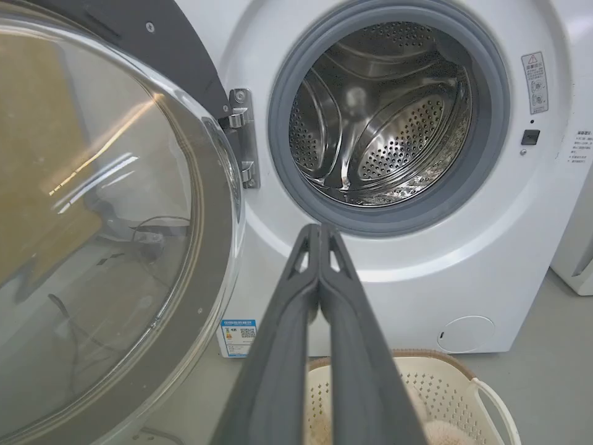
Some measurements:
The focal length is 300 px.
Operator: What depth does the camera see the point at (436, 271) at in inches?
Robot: 19.7
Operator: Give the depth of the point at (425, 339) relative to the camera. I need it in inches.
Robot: 23.1
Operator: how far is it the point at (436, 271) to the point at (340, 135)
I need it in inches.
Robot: 17.3
